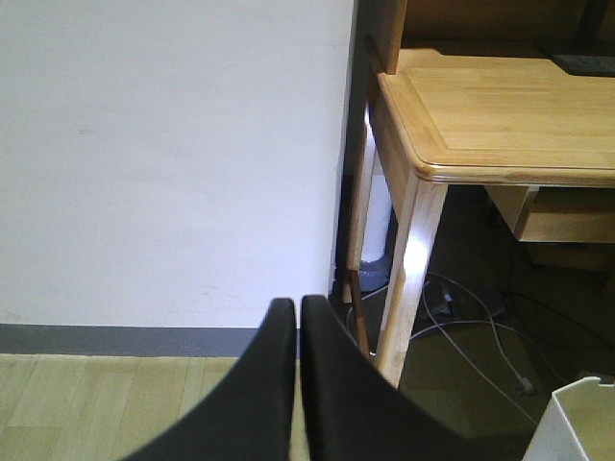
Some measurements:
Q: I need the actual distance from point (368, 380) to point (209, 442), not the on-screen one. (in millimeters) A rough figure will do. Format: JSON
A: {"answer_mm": 26}
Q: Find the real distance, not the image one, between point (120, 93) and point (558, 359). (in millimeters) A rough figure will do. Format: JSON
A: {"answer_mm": 1230}
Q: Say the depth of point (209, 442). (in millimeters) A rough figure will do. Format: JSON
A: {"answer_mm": 61}
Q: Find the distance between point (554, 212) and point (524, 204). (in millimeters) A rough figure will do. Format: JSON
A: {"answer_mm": 37}
